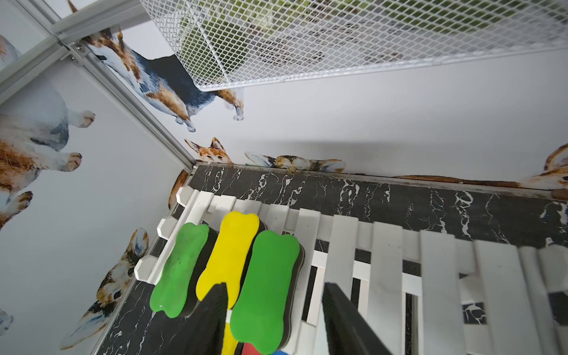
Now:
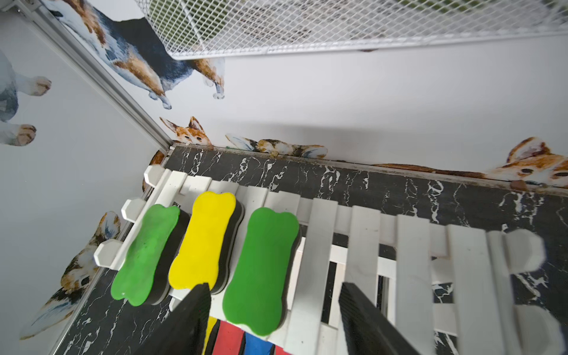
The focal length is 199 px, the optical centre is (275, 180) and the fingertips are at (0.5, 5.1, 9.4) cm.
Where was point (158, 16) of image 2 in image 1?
[186, 52]
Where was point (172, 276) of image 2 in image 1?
[200, 289]
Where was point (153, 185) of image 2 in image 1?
[184, 205]
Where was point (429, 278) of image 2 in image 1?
[457, 296]
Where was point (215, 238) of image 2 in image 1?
[239, 255]
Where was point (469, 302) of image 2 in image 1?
[502, 322]
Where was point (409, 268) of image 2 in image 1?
[435, 285]
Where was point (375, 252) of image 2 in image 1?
[399, 268]
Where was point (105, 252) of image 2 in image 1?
[144, 267]
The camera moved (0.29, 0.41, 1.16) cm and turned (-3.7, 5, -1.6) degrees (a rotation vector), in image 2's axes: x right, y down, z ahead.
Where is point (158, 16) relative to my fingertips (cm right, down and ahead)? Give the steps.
In image 1: (186, 52)
Lens distortion: small
With the camera's turn undone = (186, 52) rotated by (3.7, -5, 1.6) degrees = (164, 24)
Parallax in y = 24 − 16 = 8 px, too small to triangulate
Estimated depth ≈ 20.4 cm
Right of the camera ≈ -12.0 cm
Down from the camera ≈ -15.7 cm
Offset = (right, down, depth) − fingertips = (-12.0, -15.7, 20.4) − (0.5, 5.1, 9.4) = (-12.5, -20.8, 11.0) cm
If I closed now, would that point be between the fingertips? no
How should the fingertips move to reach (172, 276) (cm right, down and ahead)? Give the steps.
In image 1: (200, 289)
Lens distortion: small
With the camera's turn undone = (200, 289) rotated by (3.7, -5, 1.6) degrees = (179, 274)
Parallax in x = 179 − 172 = 7 px, too small to triangulate
Estimated depth ≈ 14.2 cm
Right of the camera ≈ -7.3 cm
Down from the camera ≈ 6.4 cm
Offset = (right, down, depth) − fingertips = (-7.3, 6.4, 14.2) − (0.5, 5.1, 9.4) = (-7.8, 1.3, 4.8) cm
If I closed now, would that point be between the fingertips? no
